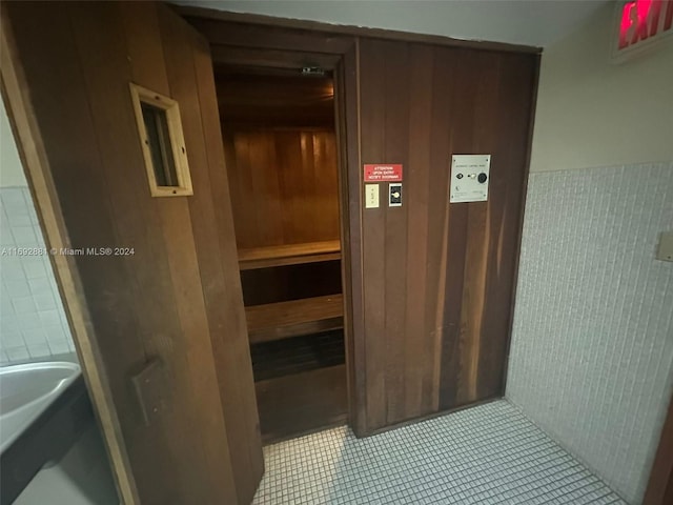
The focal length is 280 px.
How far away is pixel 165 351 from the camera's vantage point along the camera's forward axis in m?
0.87

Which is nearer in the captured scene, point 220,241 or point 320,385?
point 220,241

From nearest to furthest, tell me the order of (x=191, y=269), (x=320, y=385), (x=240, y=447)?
1. (x=191, y=269)
2. (x=240, y=447)
3. (x=320, y=385)

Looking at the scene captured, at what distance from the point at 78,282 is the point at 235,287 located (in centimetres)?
57

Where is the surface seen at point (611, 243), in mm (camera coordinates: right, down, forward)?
(1189, -39, 1219)

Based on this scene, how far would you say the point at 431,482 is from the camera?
4.56ft

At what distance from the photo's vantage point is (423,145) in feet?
4.48

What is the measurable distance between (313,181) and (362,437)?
2.27m

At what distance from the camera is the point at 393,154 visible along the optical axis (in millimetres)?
1334

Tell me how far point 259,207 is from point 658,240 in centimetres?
271

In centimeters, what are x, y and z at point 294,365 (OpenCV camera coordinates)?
(-35, 96, 240)

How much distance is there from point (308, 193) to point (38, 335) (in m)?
2.28

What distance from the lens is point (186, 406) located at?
949 millimetres

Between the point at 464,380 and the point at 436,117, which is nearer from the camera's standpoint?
the point at 436,117

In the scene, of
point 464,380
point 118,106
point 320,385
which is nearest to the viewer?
point 118,106

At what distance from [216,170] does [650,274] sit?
1.74 metres

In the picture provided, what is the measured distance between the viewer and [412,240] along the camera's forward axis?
1.46 meters

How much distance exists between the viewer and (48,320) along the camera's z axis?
1.03 meters

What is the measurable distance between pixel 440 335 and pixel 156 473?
56.0 inches

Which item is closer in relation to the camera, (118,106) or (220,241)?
(118,106)

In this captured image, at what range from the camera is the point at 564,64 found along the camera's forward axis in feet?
4.31

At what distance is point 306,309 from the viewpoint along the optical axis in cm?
246

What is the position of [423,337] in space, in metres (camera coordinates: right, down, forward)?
(0.50, 0.49, 1.63)
